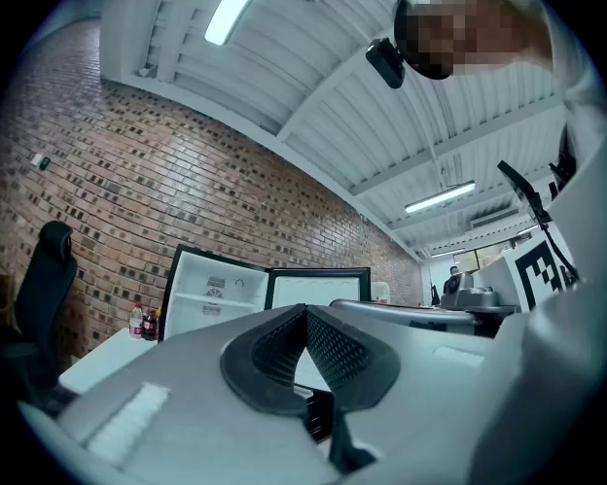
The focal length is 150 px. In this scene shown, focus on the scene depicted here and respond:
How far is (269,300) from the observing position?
0.58m

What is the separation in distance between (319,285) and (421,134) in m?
2.29

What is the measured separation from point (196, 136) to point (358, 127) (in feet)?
5.70

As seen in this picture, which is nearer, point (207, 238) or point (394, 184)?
point (207, 238)

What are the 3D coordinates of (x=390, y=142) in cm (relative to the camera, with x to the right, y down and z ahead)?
(116.6, -132.9, 154.6)

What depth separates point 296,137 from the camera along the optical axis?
164.4 centimetres

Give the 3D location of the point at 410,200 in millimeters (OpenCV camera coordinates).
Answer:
(2240, -856, 2587)

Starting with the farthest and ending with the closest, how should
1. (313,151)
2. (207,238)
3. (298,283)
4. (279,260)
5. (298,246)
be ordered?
1. (313,151)
2. (298,246)
3. (279,260)
4. (207,238)
5. (298,283)

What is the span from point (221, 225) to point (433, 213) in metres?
4.11

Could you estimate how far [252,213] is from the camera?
1.08 m

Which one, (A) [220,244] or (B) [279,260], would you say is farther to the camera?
(B) [279,260]

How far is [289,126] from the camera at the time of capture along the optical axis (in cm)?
135.8

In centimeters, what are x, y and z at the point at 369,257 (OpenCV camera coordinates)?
(105.5, 24.0, 224.2)

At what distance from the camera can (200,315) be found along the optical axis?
0.57 m

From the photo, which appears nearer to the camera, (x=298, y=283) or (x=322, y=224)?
(x=298, y=283)

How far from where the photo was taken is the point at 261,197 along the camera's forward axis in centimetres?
116.1

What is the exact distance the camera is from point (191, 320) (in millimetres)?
538

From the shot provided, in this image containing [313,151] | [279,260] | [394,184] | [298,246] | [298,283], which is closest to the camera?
[298,283]

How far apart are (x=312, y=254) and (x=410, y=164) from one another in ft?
6.38

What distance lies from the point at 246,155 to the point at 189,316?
1285mm

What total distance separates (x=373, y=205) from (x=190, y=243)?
3128 millimetres

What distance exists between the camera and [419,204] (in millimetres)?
1939

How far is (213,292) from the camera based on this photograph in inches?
25.18
